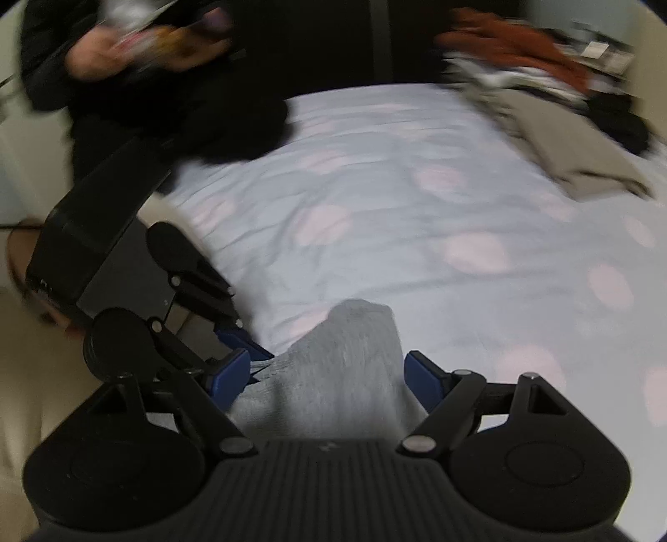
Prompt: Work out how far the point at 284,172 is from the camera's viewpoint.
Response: I'd say 0.437 meters.

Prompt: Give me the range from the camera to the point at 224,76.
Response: 0.437 meters or so.

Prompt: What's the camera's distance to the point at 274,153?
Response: About 0.487 meters from the camera.

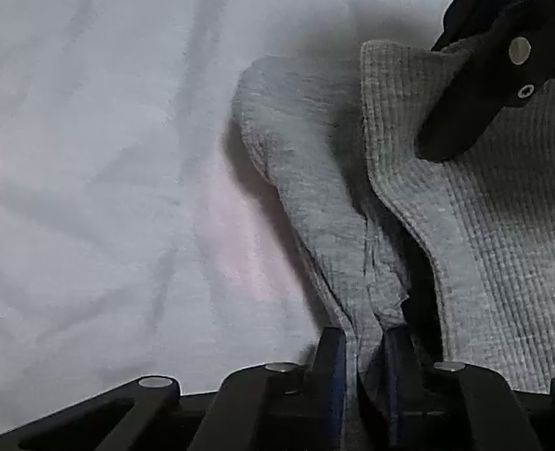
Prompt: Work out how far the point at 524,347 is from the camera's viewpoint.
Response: I'd say 0.155 meters.

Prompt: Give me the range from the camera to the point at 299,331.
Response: 0.185 meters or so.

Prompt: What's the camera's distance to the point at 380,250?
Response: About 0.171 meters from the camera.

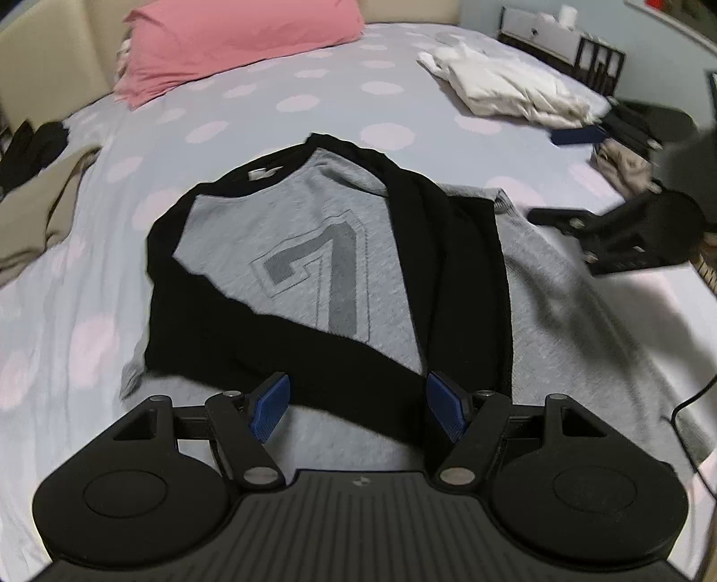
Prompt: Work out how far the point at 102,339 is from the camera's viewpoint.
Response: I'd say 0.231 meters.

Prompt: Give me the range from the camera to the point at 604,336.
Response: 0.213 meters or so.

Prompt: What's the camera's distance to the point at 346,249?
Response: About 0.270 meters from the camera.

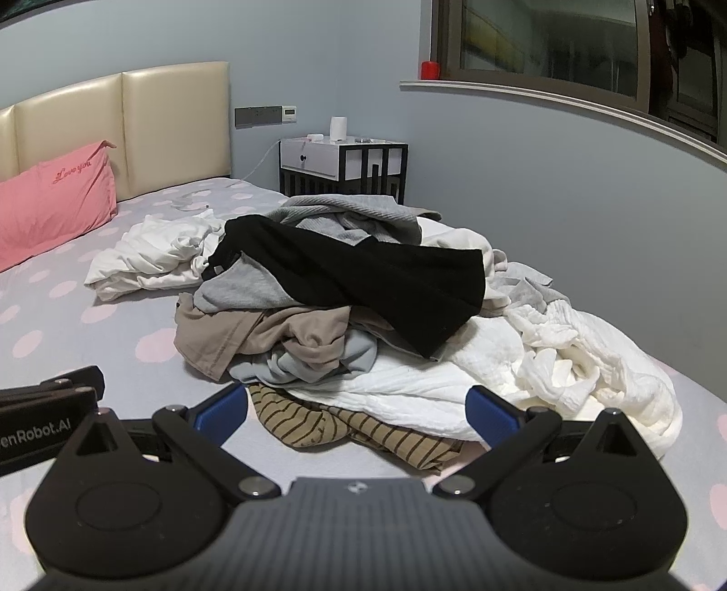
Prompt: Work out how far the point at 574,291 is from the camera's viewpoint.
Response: I'd say 1.091 meters.

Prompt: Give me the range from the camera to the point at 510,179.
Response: 1.141 meters or so.

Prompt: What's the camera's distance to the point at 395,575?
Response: About 0.035 meters from the camera.

